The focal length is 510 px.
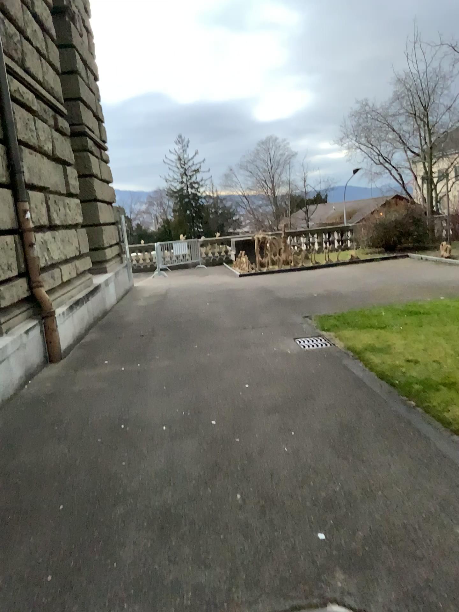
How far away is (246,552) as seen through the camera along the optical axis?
239 centimetres

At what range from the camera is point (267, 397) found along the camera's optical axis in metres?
4.48

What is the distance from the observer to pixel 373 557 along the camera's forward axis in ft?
7.52

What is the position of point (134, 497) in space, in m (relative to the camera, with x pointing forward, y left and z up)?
(2.94, 0.55, -1.14)

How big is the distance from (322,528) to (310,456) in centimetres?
79

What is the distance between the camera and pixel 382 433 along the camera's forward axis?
3572mm

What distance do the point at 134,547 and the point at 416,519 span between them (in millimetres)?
1408

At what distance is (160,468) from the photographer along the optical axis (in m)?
3.28

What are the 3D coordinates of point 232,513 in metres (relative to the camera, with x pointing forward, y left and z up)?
(2.72, -0.02, -1.15)

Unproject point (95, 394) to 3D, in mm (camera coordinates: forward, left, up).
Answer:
(4805, 1254, -898)

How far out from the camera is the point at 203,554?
2.40m

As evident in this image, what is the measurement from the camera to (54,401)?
4.67 metres

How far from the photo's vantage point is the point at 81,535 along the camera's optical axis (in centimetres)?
259

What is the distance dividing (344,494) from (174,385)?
8.03ft

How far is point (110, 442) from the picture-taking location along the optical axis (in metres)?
3.71

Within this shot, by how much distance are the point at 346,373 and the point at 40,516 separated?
312cm
